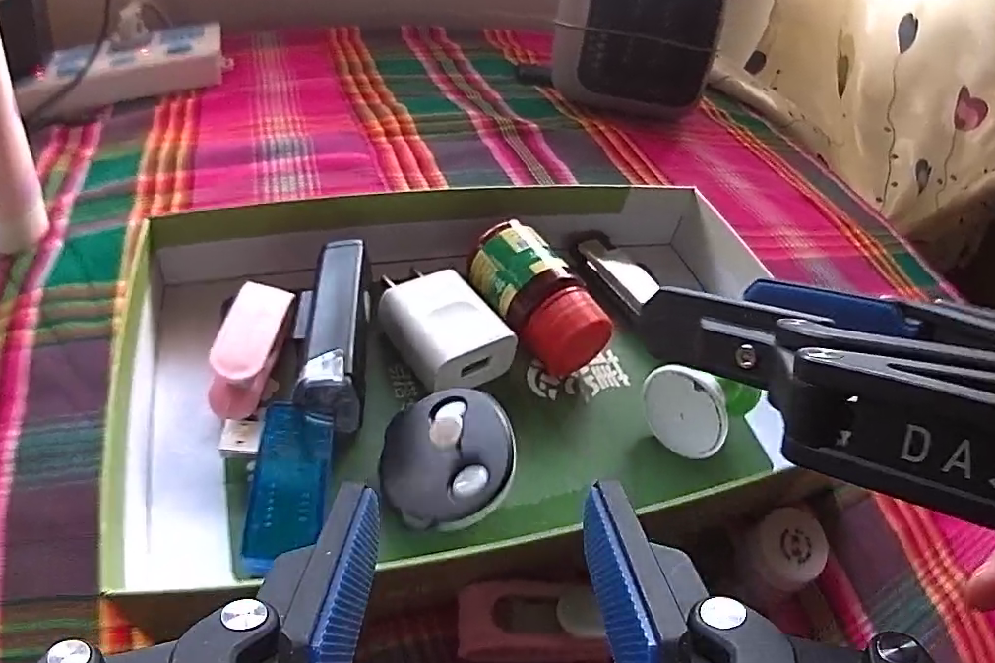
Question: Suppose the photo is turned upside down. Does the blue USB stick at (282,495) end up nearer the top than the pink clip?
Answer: Yes

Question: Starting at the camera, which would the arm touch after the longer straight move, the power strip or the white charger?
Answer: The power strip

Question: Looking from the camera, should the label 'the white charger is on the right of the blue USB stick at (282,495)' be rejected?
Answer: No

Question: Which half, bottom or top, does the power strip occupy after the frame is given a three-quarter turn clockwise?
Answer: Bottom

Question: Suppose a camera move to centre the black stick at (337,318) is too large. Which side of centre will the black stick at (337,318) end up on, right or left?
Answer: Right

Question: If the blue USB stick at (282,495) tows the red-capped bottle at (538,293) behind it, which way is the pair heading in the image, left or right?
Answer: Left

